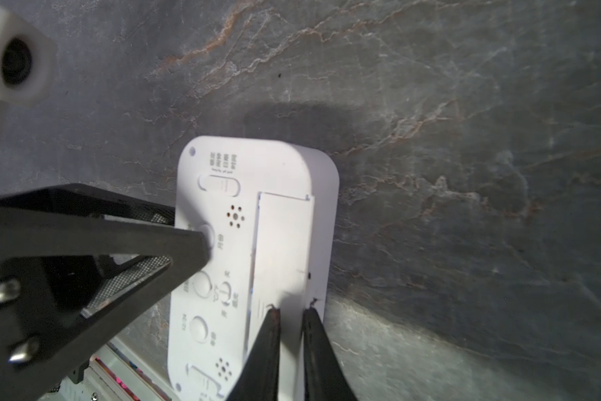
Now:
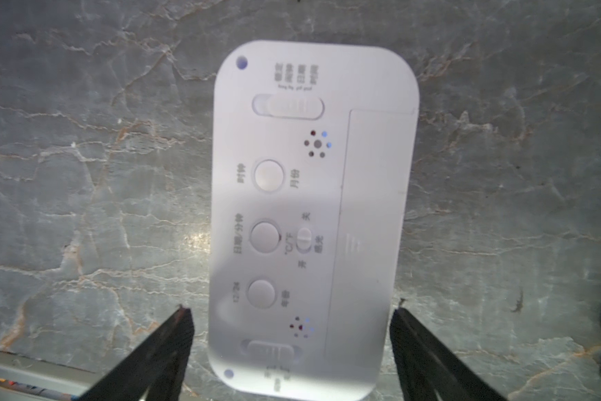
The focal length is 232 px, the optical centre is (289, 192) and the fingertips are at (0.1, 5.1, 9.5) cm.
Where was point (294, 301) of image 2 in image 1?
[218, 343]
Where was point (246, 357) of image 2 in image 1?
[188, 379]
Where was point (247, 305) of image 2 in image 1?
[190, 335]
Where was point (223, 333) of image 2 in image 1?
[175, 353]
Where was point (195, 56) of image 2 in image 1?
[209, 123]
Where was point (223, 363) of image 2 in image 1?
[175, 377]
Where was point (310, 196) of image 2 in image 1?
[230, 258]
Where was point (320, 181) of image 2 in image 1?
[237, 247]
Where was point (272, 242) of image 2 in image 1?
[205, 289]
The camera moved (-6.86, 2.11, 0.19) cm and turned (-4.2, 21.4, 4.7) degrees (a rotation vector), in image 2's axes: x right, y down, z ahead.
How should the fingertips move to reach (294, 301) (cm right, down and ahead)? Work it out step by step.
Match in image 1: (218, 343)
Lens distortion: small
Without the rotation = (218, 343) rotated by (4.2, -21.4, -4.7) degrees = (128, 356)
Disparity in x = 128 − 294 = -166 px
Pixels from centre = 128 − 289 = -161 px
Depth = (focal length × move right − pixels from centre × move ahead) / disparity = (232 × (-6.86) − (-161) × 0.19) / (-166) = (-1591.52 − (-30.59)) / (-166) = -1560.93 / (-166) = 9.4 cm
Right of the camera ≈ 0.2 cm
Down from the camera ≈ 4.1 cm
Offset = (right, down, depth) − fingertips = (0.2, 4.1, 9.4) − (0.1, 5.1, 9.5) = (0.1, -1.0, -0.1) cm
Would closing now pinch that exact spot? yes
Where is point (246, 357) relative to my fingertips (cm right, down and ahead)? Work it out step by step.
Match in image 1: (188, 379)
Lens distortion: small
Without the rotation = (188, 379) rotated by (4.2, -21.4, -4.7) degrees = (91, 409)
Disparity in x = 91 − 246 = -155 px
Pixels from centre = 91 − 289 = -198 px
Depth = (focal length × move right − pixels from centre × move ahead) / disparity = (232 × (-6.86) − (-198) × 0.19) / (-155) = (-1591.52 − (-37.62)) / (-155) = -1553.9 / (-155) = 10.0 cm
Right of the camera ≈ -1.9 cm
Down from the camera ≈ 6.7 cm
Offset = (right, down, depth) − fingertips = (-1.9, 6.7, 10.0) − (0.1, 5.1, 9.5) = (-2.0, 1.6, 0.5) cm
Would closing now pinch that exact spot? maybe
